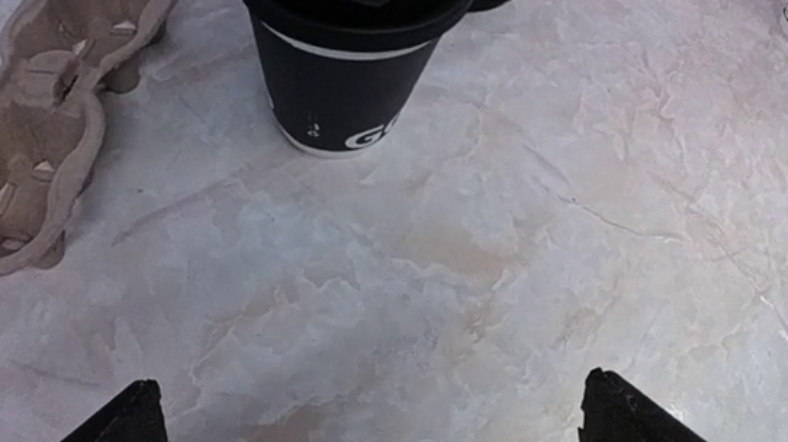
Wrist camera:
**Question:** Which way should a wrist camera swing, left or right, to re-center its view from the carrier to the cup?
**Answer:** right

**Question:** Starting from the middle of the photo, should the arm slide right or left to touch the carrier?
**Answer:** left

